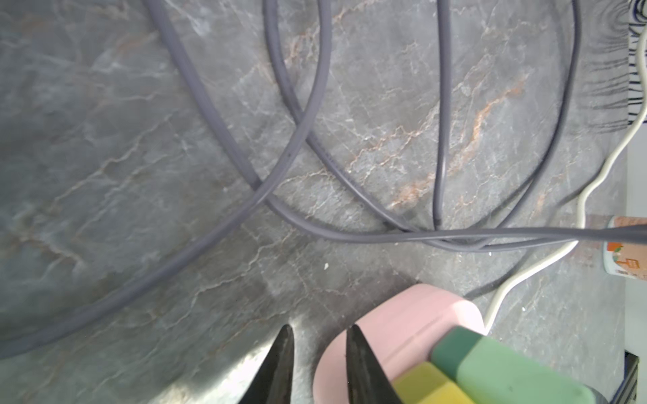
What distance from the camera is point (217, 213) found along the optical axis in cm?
9.0

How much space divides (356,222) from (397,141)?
50 mm

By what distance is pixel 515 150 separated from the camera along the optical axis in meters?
0.19

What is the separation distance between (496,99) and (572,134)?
140mm

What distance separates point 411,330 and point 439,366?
0.051 ft

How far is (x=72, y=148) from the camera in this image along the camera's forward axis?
71 mm

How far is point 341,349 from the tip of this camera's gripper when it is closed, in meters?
0.02

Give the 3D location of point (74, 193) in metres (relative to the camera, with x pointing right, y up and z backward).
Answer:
(-0.078, 0.003, -0.072)

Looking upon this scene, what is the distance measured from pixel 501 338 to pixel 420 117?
19.1cm

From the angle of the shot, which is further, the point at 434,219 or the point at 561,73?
the point at 561,73

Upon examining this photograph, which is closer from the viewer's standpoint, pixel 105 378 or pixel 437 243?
pixel 105 378

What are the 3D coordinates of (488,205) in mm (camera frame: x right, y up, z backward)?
(128, -1, -173)

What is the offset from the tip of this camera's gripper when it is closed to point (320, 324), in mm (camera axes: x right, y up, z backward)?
(0, -6, -18)

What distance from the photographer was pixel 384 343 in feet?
0.33

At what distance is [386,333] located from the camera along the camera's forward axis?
10.4 centimetres

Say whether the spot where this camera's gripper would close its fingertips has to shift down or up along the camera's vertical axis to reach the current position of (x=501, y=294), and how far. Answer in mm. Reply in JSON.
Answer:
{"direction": "down", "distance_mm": 19}

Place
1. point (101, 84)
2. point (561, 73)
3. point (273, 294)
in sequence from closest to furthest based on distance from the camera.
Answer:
point (101, 84) < point (273, 294) < point (561, 73)

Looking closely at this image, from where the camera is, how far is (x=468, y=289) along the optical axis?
16.7cm

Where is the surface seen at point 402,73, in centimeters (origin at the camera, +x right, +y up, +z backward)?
(4.7, 7.0, -12.9)

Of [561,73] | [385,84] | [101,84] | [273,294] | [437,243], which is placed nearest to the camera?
[101,84]

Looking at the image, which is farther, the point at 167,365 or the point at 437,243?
the point at 437,243

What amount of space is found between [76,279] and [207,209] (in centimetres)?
4.3

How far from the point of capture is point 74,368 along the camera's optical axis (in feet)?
0.24

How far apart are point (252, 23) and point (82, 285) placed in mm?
108

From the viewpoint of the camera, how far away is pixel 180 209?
0.09 meters

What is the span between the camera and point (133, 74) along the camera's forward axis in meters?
0.08

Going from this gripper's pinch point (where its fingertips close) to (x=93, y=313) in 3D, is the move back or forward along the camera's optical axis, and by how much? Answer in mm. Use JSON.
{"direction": "back", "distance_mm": 20}
